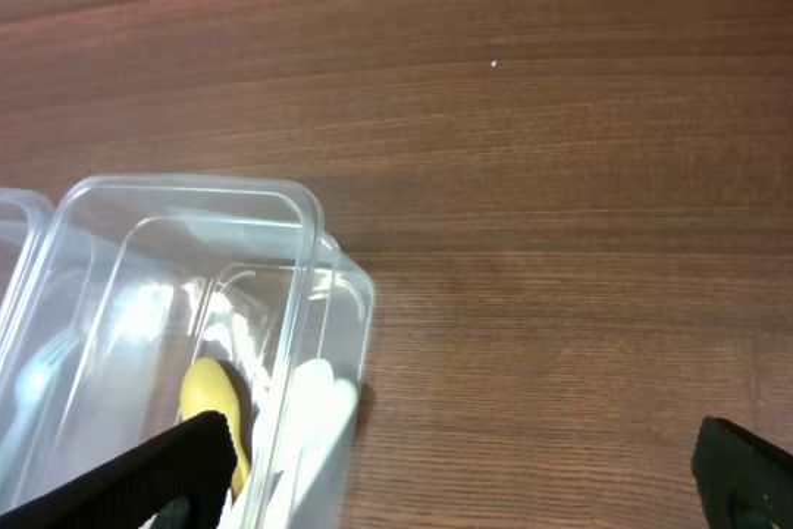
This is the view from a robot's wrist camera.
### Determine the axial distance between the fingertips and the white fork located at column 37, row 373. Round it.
9 cm.

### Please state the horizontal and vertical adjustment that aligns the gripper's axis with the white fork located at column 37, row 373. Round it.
Left: 19 cm, down: 6 cm.

